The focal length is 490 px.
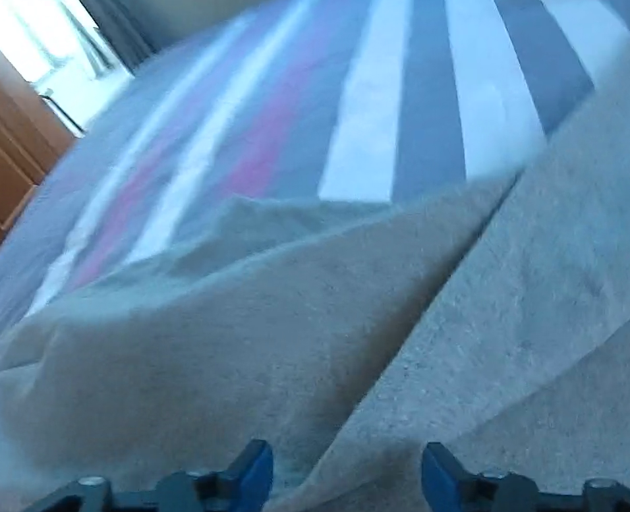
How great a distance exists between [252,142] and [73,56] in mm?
3778

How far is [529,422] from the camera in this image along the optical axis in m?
0.182

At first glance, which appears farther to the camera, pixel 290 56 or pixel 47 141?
pixel 47 141

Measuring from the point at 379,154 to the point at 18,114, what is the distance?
2.506m

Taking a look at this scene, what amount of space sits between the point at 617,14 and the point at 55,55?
417.2cm

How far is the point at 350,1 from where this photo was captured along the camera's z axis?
0.817m

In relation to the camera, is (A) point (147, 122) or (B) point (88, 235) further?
(A) point (147, 122)

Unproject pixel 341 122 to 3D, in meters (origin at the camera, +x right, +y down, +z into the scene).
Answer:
(0.023, -0.128, 0.455)

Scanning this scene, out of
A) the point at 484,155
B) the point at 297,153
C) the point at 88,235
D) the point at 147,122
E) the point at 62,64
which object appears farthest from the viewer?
the point at 62,64

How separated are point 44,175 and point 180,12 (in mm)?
1145

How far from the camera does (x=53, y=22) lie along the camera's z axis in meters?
3.180

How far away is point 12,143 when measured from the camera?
2124 mm

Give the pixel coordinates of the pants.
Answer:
(493, 312)

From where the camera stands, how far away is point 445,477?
0.095 meters

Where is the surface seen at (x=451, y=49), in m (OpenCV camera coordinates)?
(0.137, -0.224, 0.476)

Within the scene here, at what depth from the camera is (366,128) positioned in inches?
16.65

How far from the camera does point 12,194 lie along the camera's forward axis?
6.901 feet

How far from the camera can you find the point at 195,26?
180.1cm
